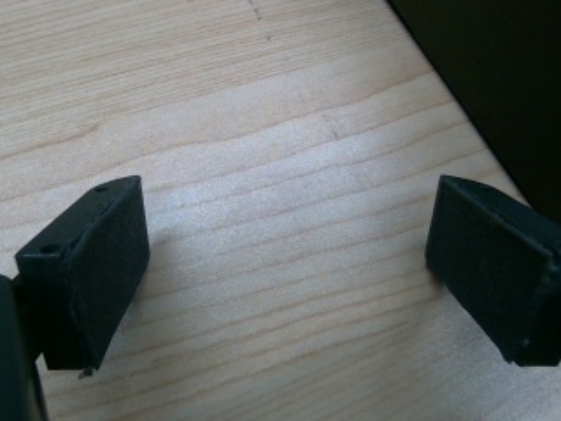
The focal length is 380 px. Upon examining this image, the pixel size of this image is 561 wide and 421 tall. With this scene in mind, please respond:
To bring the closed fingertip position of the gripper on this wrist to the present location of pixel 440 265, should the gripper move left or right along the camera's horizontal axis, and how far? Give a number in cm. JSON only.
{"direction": "right", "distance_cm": 3.4}

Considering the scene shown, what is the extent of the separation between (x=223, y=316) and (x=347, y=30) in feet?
0.356

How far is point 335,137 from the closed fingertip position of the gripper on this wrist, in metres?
0.028

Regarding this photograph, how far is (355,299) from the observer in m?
0.098

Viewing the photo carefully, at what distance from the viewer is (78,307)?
0.063 meters

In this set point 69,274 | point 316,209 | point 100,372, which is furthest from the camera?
point 316,209

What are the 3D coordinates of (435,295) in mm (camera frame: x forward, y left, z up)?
(100, -40, -22)

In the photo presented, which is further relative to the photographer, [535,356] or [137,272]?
[137,272]

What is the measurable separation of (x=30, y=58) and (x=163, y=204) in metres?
0.076

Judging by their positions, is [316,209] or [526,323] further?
[316,209]

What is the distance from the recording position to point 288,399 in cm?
8.8

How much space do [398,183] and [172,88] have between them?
78 mm

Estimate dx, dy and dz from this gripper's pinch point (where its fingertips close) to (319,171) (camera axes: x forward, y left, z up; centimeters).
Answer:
(0.1, -0.7, 1.4)

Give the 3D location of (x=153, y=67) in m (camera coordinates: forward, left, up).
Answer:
(0.127, 0.043, 0.049)

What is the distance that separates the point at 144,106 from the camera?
12.0cm

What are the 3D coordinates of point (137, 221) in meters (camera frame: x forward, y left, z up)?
(0.084, 0.032, -0.003)

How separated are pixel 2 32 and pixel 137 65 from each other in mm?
53

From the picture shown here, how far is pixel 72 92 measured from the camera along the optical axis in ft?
0.399

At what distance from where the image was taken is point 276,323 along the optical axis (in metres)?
0.095

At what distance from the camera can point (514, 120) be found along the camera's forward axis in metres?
0.107

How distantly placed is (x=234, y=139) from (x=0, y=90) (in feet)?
0.263

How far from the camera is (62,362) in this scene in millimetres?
65

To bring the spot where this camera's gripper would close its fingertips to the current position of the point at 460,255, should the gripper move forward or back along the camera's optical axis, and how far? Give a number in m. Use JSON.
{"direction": "back", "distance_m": 0.031}

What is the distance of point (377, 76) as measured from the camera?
0.130 metres

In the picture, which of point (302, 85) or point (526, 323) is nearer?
point (526, 323)

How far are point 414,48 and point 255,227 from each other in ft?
0.288

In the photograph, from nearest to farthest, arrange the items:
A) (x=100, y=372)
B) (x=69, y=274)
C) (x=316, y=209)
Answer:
(x=69, y=274) < (x=100, y=372) < (x=316, y=209)
